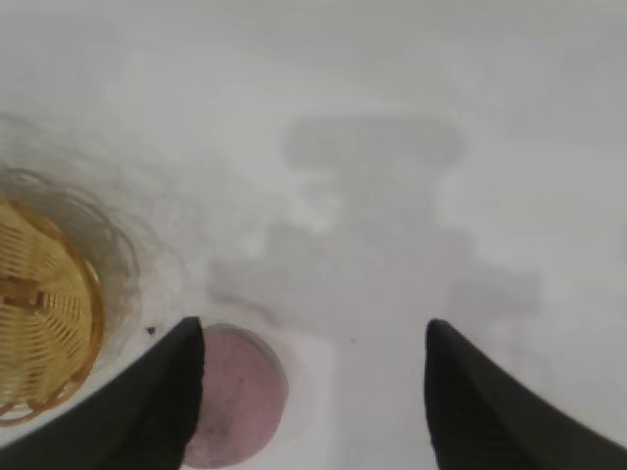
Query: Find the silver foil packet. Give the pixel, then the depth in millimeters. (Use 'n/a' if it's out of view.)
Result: n/a
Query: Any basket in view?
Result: yes
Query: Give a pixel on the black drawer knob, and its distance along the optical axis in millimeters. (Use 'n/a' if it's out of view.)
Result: n/a
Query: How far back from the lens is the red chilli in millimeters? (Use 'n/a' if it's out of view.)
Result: n/a
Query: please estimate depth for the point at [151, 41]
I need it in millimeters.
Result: 256
